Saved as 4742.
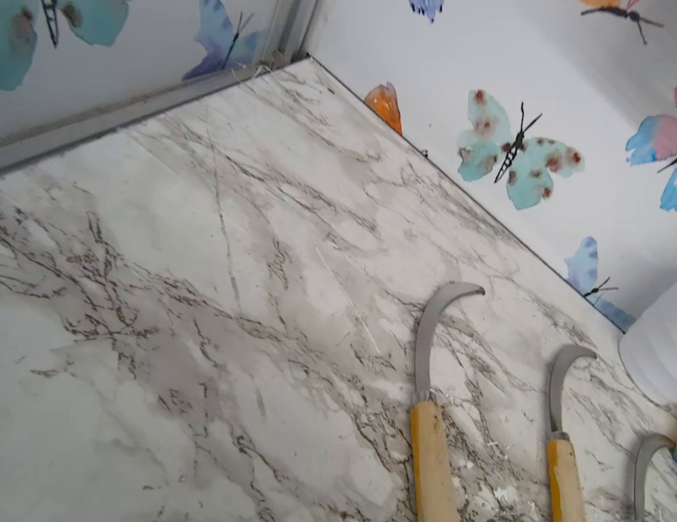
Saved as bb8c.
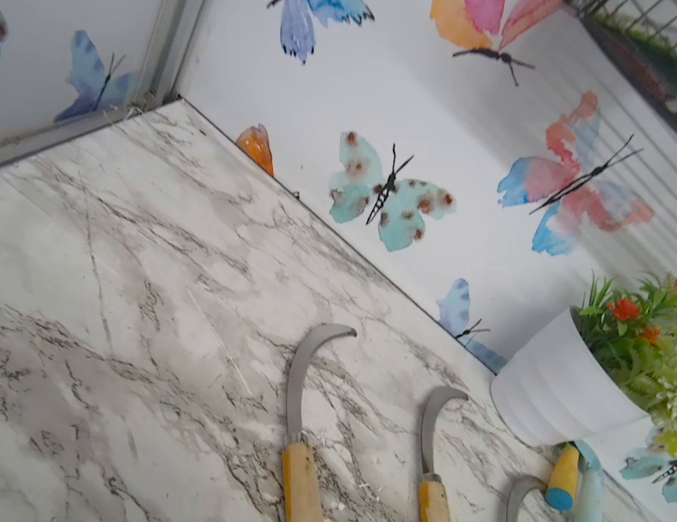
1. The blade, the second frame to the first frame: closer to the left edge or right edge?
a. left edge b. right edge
b
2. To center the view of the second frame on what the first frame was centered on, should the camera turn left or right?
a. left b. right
a
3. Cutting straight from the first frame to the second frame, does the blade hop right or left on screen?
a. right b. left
b
